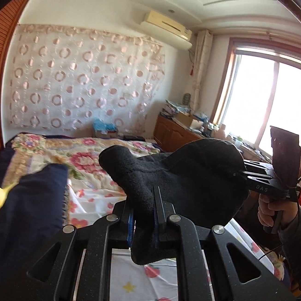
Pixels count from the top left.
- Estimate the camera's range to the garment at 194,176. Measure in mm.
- Somewhere near 160 millimetres.
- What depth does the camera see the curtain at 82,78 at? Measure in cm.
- Roughly 152.3 centimetres from the viewpoint.
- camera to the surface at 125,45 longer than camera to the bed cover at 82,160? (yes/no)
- yes
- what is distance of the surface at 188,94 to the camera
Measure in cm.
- Maybe 219.6 centimetres.
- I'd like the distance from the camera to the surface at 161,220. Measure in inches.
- It's about 2.8 inches away.
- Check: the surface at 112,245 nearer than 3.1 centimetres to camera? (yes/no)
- no
